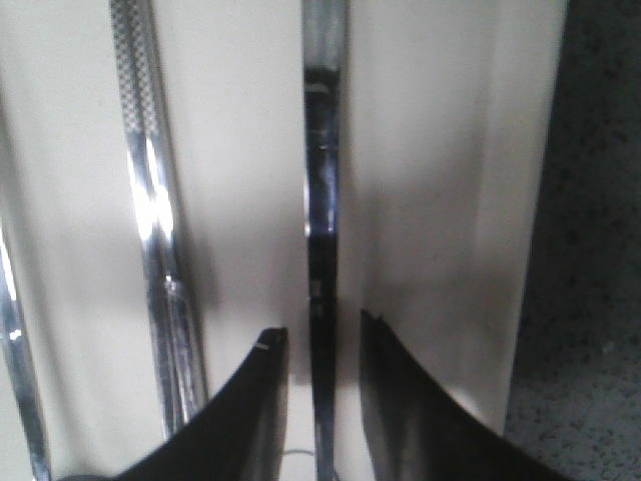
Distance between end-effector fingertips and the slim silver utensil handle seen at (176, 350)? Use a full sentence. The separation between the fingertips and the slim silver utensil handle seen at (176, 350) measures 0.044 meters.
